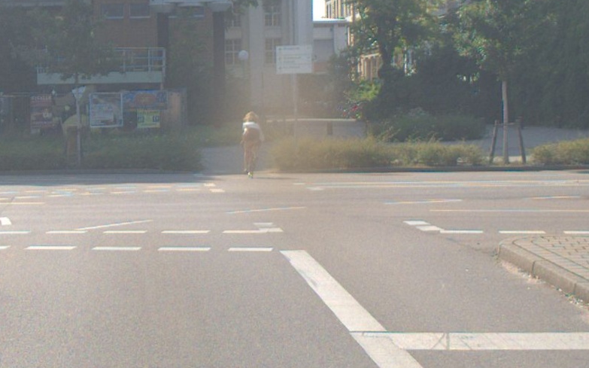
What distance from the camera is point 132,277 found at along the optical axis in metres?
10.1

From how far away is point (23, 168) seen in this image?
3531 centimetres

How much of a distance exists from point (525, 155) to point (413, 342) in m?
26.8

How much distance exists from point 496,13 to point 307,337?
26914 millimetres

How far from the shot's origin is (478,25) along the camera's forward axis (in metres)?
33.4

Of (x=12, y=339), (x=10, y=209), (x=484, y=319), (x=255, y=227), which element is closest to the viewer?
(x=12, y=339)

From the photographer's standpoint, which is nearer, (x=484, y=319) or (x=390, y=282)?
(x=484, y=319)

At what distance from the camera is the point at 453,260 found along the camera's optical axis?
36.8 feet

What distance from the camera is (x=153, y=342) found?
7727 mm

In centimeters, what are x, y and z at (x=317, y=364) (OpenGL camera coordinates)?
(12, -99, -715)

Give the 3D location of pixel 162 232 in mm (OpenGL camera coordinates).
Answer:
(-1505, -538, -13885)

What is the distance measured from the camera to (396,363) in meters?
7.37

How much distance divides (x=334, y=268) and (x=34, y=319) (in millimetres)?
3288

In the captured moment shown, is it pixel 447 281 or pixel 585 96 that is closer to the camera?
pixel 447 281

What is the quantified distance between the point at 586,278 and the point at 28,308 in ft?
13.9

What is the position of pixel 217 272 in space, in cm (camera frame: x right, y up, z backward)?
(-67, -73, -1063)

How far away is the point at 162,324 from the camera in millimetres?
8219

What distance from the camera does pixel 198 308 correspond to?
876cm

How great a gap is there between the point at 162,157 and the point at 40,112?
11.6 metres

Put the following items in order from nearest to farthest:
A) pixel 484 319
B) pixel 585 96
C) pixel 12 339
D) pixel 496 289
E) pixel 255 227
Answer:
1. pixel 12 339
2. pixel 484 319
3. pixel 496 289
4. pixel 255 227
5. pixel 585 96

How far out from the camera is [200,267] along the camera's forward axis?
10854 millimetres

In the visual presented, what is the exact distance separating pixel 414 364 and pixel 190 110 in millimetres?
48884

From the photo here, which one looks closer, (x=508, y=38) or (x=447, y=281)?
(x=447, y=281)
